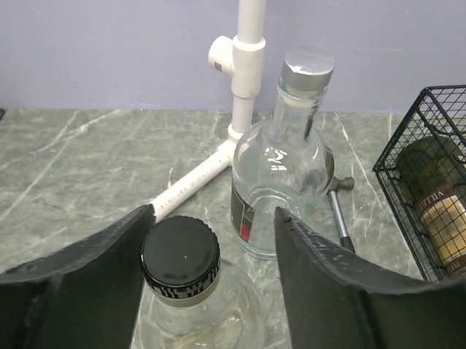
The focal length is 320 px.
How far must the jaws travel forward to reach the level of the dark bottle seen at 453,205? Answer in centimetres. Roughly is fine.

11 centimetres more.

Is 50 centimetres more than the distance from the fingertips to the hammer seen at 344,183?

Yes

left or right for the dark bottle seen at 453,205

Looks like right.

